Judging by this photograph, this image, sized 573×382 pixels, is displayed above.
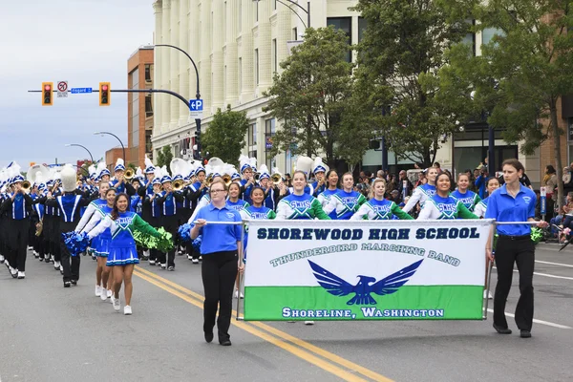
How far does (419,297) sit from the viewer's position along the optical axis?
1059 cm

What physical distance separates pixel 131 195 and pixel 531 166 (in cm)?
2272

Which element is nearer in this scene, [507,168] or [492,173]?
[507,168]

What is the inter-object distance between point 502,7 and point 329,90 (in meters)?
12.3

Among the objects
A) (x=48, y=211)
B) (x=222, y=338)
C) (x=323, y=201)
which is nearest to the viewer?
(x=222, y=338)

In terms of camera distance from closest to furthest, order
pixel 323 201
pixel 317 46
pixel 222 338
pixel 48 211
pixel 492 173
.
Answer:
pixel 222 338, pixel 323 201, pixel 48 211, pixel 492 173, pixel 317 46

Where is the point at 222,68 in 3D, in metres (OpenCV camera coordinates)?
(-4.52, -8.74, 73.19)

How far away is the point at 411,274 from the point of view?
1059cm

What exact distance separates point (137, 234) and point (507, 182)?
5.54 meters

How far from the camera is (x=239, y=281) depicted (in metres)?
11.6

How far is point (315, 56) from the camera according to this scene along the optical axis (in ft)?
127

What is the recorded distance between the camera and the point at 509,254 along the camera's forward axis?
424 inches

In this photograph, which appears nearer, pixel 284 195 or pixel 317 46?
pixel 284 195

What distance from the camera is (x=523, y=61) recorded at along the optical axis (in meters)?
26.5

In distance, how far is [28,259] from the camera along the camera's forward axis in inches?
1014

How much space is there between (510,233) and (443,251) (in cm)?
73

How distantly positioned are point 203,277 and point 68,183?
864cm

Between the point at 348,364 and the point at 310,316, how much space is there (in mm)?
1480

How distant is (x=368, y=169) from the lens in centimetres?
5222

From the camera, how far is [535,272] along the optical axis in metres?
18.5

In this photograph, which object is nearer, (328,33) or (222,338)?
(222,338)

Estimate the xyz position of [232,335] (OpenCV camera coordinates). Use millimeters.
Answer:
(-579, 1552, 11023)

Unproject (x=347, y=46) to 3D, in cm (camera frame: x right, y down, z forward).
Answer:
(217, -519, 3684)
